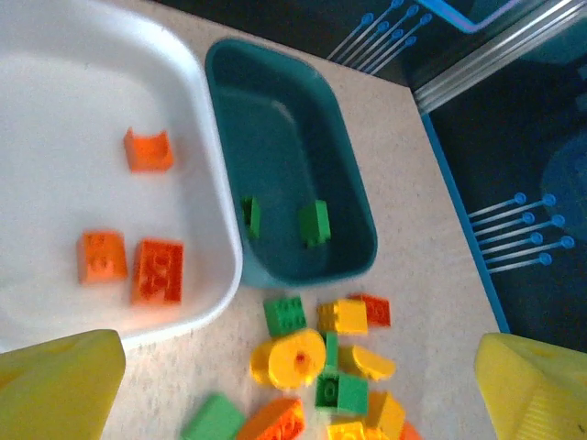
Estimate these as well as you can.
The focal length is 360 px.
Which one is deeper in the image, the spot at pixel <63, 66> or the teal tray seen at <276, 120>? the teal tray seen at <276, 120>
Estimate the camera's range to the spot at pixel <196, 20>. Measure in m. ~0.403 m
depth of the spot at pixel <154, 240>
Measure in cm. ~26.4 cm
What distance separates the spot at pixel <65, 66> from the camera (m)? ~0.283 m
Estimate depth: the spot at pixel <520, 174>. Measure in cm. ~62.2 cm
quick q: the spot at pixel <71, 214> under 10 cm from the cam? no
